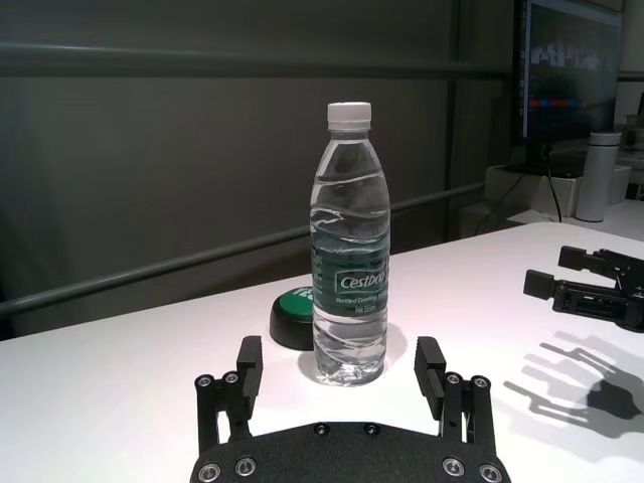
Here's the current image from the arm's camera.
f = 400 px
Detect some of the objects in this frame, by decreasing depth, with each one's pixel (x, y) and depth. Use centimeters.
white box: [533, 191]; 107.3 cm
black computer monitor: [567, 53]; 97.9 cm
white thermos bottle: [594, 199]; 95.8 cm
green and black button: [291, 313]; 37.8 cm
clear plastic water bottle: [350, 212]; 28.0 cm

